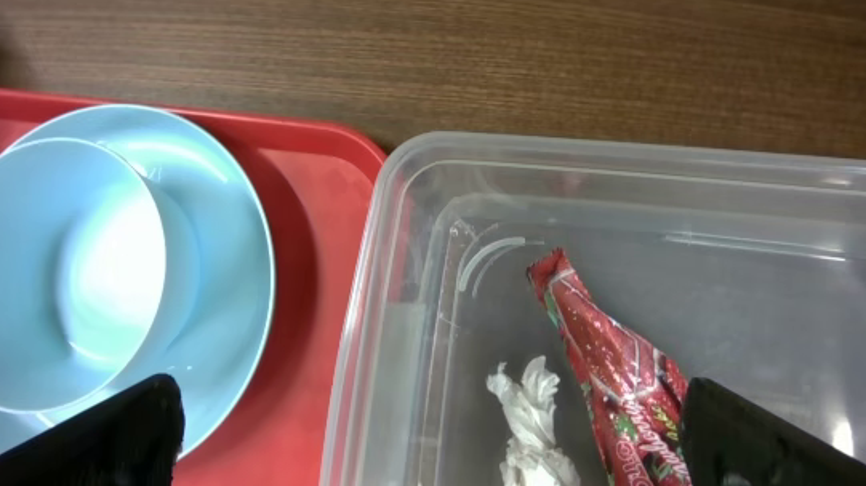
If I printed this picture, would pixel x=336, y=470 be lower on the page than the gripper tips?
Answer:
Yes.
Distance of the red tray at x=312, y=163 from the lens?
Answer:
That's 26.6 cm.
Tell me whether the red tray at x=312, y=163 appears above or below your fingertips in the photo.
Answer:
In the photo, the red tray at x=312, y=163 is above the fingertips.
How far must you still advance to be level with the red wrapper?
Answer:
9.3 cm along the approach axis.
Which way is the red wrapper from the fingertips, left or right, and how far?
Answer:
8.3 cm right.
